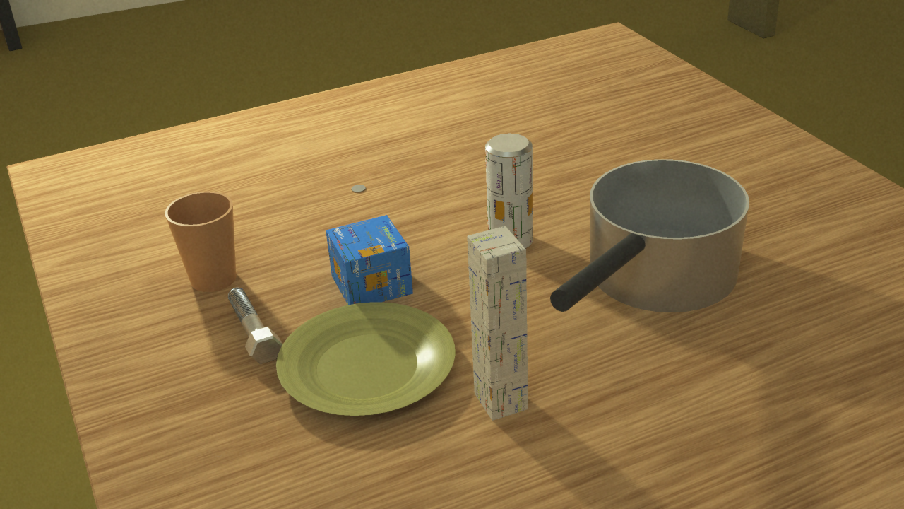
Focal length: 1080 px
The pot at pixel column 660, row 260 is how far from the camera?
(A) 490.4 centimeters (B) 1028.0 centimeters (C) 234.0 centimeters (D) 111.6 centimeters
(D)
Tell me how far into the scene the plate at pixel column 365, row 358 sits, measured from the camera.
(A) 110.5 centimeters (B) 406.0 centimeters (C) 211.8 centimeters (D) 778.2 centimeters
(A)
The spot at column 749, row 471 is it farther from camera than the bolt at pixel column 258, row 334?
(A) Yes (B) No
(B)
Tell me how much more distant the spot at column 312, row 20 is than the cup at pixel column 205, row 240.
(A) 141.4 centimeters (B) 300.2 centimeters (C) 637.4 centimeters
(B)
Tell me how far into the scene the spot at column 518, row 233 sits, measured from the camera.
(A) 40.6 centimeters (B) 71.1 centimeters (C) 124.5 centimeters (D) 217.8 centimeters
(C)
